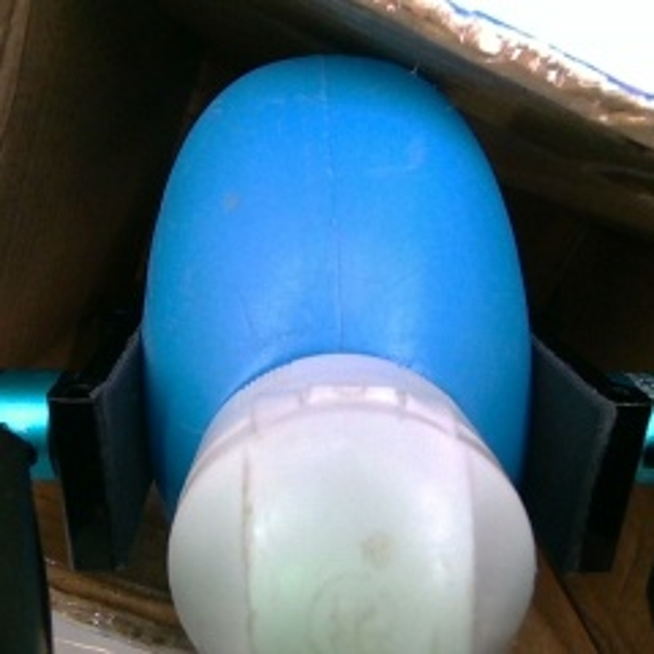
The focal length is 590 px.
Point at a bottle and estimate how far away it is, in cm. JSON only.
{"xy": [336, 336], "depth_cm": 7.2}
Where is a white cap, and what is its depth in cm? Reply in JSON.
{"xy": [352, 546], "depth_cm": 5.3}
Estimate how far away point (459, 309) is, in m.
0.08
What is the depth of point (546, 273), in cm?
23.0
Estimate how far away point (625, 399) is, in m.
0.07
